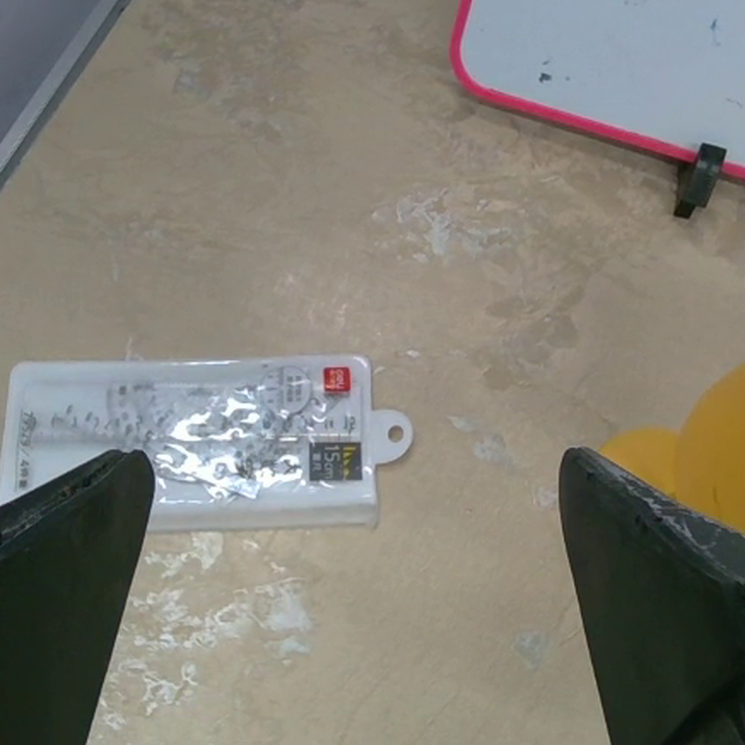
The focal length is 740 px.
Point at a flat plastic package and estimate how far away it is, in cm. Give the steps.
Location: (192, 446)
Opposite edges: (2, 449), (412, 439)
Size in pixels = sqrt((412 - 2)^2 + (449 - 439)^2) = 410 px
Real size: about 19.3 cm
Depth = focal length * real size / size in pixels = 740 * 19.3 / 410 = 34.8 cm
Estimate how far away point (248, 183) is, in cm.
39.7
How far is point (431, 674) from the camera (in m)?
0.33
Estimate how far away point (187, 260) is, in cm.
38.1
